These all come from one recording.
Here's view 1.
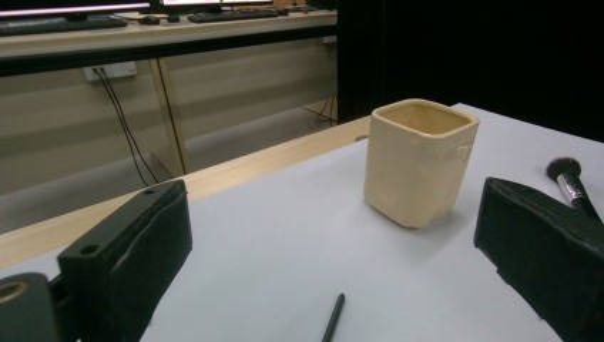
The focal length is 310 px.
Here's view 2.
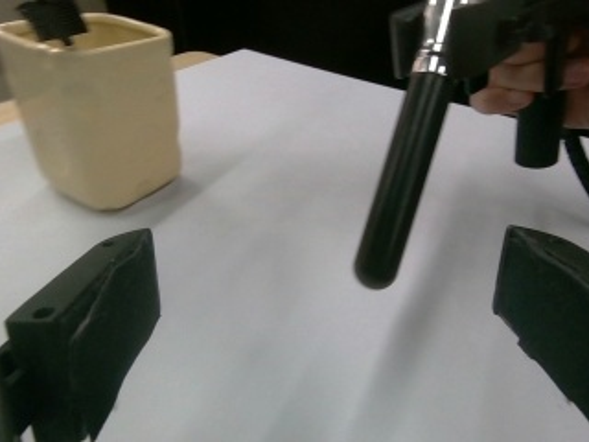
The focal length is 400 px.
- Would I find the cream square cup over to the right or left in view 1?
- Right
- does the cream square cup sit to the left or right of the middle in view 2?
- Left
